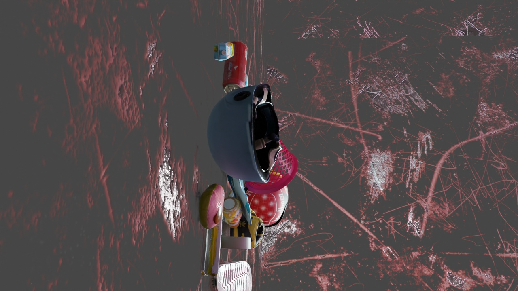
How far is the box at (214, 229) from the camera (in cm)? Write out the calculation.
Edges: (213, 184), (206, 275)
Real size across the view ≈ 21.7 cm
Apparent size = √((213 - 206)² + (275 - 184)²) = 91 px
Focal length ≈ 370 px
Depth = focal length · real size / apparent size = 370 · 21.7 / 91 = 88.2 cm
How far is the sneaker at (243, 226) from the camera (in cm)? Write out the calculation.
Edges: (223, 233), (264, 232)
Real size across the view ≈ 13.0 cm
Apparent size = √((264 - 223)² + (233 - 232)²) = 41 px
Depth = focal length · real size / apparent size = 370 · 13.0 / 41 = 117.3 cm
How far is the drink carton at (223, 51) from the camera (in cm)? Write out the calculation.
Edges: (214, 51), (233, 51)
Real size across the view ≈ 5.3 cm
Apparent size = 233 - 214 = 19 px
Depth = focal length · real size / apparent size = 370 · 5.3 / 19 = 103.2 cm
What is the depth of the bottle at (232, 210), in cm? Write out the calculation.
Edges: (234, 197), (231, 227)
Real size across the view ≈ 8.9 cm
Apparent size = √((234 - 231)² + (227 - 197)²) = 30 px
Depth = focal length · real size / apparent size = 370 · 8.9 / 30 = 109.8 cm
